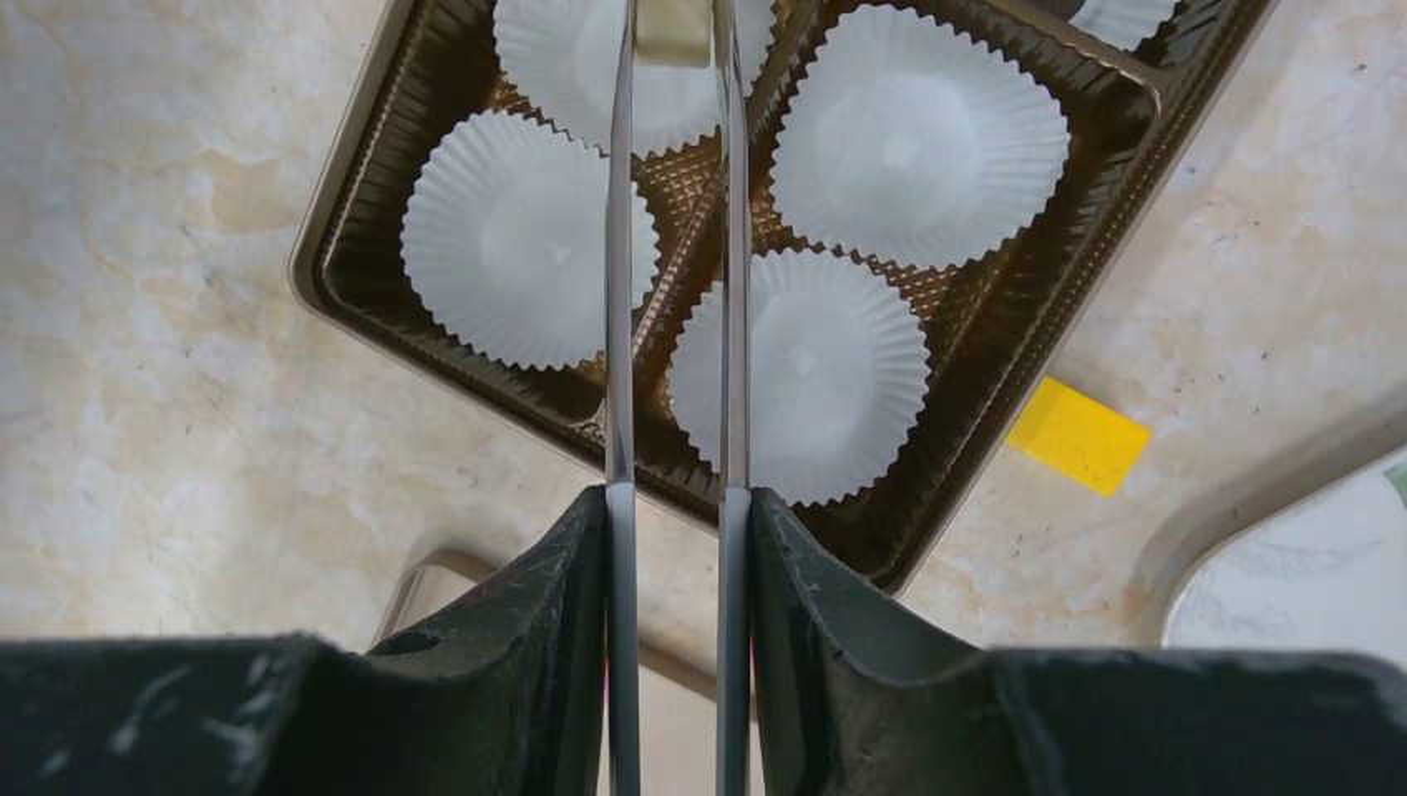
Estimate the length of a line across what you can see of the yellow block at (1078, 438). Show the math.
Physical span ≈ 2.4 cm
Edges: (1060, 472), (1097, 404)
Span in pixels = √((1097 - 1060)² + (472 - 404)²) = 77 px
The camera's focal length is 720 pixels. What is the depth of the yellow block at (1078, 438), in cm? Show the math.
Distance = focal length · physical span / span in pixels = 720 · 2.4 / 77 = 22.4 cm
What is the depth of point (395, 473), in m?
0.27
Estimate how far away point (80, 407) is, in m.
0.28
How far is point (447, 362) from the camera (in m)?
0.21
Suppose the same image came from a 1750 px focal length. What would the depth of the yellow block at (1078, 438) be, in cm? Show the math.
Distance = focal length · physical span / span in pixels = 1750 · 2.4 / 77 = 54.5 cm
